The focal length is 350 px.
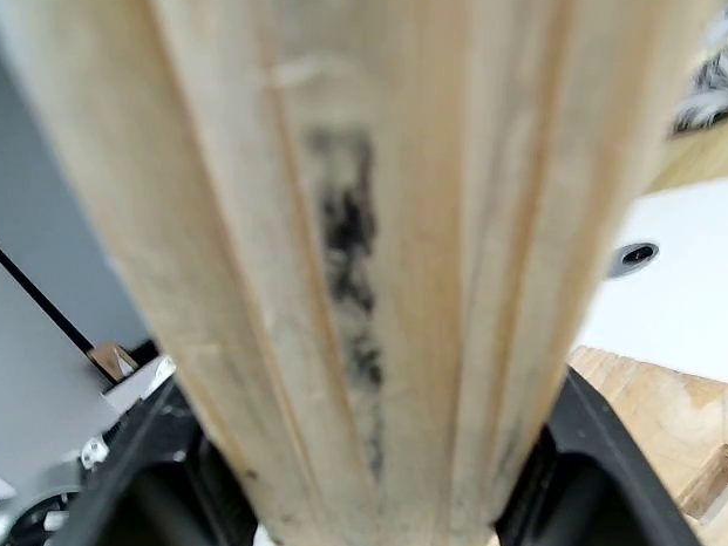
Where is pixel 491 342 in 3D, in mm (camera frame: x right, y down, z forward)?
(16, 9, 44)

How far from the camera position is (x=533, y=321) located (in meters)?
0.043

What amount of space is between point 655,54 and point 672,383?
214 mm

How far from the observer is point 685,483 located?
141mm

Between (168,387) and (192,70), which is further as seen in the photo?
(168,387)

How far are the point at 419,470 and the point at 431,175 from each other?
45 mm

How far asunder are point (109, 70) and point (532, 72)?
1.45 inches

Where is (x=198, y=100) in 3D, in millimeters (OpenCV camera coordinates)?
(-15, -15, 32)

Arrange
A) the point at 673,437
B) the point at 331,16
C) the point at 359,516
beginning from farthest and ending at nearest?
the point at 673,437
the point at 359,516
the point at 331,16

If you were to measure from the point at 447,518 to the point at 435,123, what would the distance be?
0.063m

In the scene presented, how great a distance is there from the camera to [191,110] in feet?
0.108

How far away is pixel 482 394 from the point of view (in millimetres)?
48

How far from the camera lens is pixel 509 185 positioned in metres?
0.036

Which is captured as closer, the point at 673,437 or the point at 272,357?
the point at 272,357

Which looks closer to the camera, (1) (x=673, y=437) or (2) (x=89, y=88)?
(2) (x=89, y=88)

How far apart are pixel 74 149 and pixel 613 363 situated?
26.5cm

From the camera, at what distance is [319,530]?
0.210ft

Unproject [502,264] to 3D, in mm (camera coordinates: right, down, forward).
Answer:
(15, -1, 39)

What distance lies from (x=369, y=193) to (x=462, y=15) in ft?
0.053

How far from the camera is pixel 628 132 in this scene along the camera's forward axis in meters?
0.034

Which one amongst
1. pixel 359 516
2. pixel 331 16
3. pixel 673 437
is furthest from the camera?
pixel 673 437

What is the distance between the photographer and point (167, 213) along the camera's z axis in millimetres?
37

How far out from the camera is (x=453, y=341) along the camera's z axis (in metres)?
0.044
